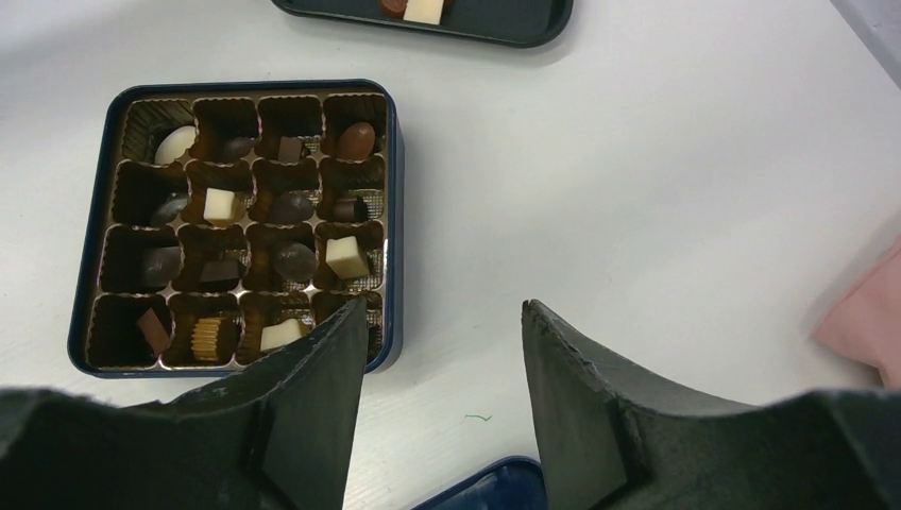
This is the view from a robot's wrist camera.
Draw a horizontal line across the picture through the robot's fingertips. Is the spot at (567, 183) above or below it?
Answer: In the picture, the spot at (567, 183) is above the robot's fingertips.
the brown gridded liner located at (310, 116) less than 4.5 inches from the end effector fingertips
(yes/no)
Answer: no
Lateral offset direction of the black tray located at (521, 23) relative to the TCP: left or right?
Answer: My answer: right.
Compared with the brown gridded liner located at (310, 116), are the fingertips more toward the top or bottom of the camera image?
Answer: The fingertips are closer to the bottom edge than the brown gridded liner located at (310, 116).
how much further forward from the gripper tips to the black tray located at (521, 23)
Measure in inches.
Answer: Close to 11.4 inches.
